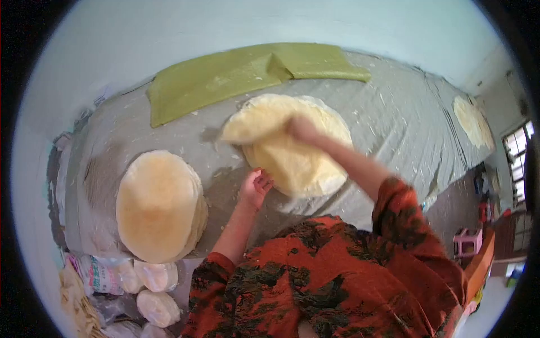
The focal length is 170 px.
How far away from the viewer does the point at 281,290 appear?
0.213m

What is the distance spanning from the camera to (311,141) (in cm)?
38.9

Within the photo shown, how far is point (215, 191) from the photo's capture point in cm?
56.4

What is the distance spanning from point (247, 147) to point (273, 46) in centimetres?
56.9

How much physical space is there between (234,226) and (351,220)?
0.402m

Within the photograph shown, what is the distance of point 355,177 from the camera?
35.6cm

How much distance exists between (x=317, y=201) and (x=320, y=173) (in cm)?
9.6

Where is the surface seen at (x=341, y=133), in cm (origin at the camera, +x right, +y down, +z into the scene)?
(26.5, -17.7, 63.6)

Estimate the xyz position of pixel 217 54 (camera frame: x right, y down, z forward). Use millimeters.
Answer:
(-272, -578, 629)

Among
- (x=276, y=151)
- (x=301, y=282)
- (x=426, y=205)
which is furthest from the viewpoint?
(x=426, y=205)

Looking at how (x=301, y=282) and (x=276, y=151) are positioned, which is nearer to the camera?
(x=301, y=282)

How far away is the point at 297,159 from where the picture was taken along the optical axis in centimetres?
58.7

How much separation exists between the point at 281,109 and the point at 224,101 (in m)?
0.248

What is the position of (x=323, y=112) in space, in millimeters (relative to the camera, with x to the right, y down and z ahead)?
(198, -267, 653)

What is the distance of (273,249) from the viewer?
1.039ft

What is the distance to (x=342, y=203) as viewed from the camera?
0.574 m

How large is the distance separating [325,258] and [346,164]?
203 mm

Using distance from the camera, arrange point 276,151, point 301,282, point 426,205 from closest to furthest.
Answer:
point 301,282 → point 276,151 → point 426,205

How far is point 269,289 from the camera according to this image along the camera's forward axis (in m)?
0.221

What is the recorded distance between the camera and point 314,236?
0.324 meters

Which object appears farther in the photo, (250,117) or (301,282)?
(250,117)

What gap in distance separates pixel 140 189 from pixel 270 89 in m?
0.643
